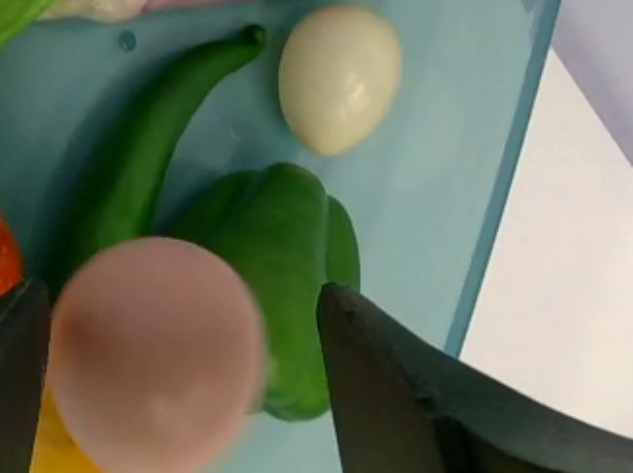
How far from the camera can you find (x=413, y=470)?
0.095 meters

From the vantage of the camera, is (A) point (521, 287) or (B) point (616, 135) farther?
(B) point (616, 135)

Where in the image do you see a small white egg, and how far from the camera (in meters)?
[337, 78], 0.291 meters

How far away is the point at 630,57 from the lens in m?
0.433

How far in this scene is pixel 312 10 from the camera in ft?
0.986

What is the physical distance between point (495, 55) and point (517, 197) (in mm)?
81

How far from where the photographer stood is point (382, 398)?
4.26 inches

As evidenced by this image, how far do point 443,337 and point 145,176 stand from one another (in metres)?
0.217

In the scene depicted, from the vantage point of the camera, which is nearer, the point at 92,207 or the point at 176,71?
the point at 92,207

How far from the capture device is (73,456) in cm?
19.3

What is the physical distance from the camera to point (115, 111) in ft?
0.887

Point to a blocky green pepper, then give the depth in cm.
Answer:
[285,261], 25.5 cm

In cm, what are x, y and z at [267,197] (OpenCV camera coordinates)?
(-1.8, -1.4, 26.7)

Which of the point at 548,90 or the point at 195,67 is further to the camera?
the point at 548,90

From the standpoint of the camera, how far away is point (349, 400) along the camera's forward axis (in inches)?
5.11

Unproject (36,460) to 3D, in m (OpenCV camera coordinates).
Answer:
(-0.072, 0.058, 0.189)

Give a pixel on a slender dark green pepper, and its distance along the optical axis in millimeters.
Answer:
[160, 133], 253 millimeters

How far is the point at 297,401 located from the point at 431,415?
6.78 inches

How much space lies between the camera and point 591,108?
19.21 inches

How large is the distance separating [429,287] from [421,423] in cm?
31.3
